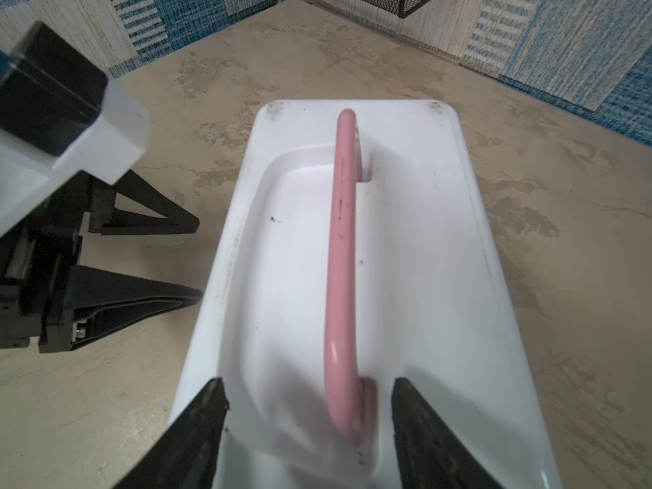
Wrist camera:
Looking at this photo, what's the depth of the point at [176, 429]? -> Roughly 2.7 inches.
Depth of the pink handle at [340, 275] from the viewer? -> Roughly 3.4 inches.
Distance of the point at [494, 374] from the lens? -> Roughly 4.3 inches.
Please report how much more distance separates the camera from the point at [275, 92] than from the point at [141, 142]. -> Roughly 12.0 inches.
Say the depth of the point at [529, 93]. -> Roughly 17.1 inches.
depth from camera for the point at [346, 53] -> Roughly 18.5 inches.
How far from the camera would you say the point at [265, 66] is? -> Roughly 18.0 inches.
